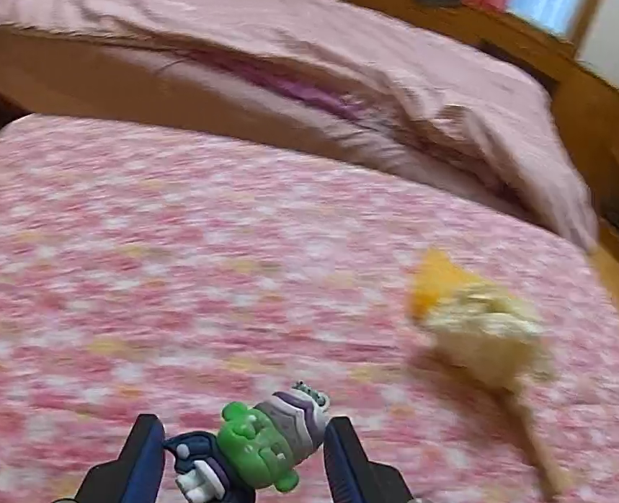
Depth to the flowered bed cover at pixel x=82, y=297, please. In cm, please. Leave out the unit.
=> 19.0
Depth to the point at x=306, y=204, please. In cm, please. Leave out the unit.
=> 30.8
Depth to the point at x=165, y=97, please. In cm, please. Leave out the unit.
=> 86.6
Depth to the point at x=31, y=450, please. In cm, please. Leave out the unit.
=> 12.7
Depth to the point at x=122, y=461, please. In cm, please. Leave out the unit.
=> 8.4
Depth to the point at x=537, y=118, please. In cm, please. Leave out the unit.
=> 119.3
